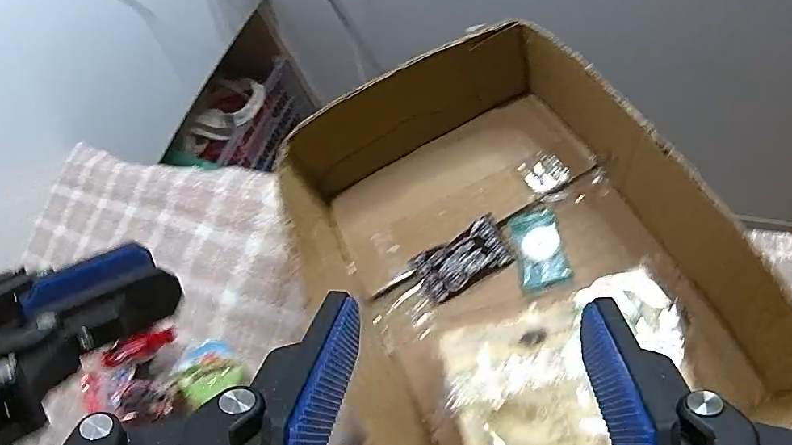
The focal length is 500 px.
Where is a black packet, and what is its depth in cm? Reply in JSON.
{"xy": [463, 263], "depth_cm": 26.0}
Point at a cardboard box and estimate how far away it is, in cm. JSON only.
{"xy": [706, 203], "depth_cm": 20.3}
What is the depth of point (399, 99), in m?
0.289
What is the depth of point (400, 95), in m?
0.287
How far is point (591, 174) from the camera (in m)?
0.284
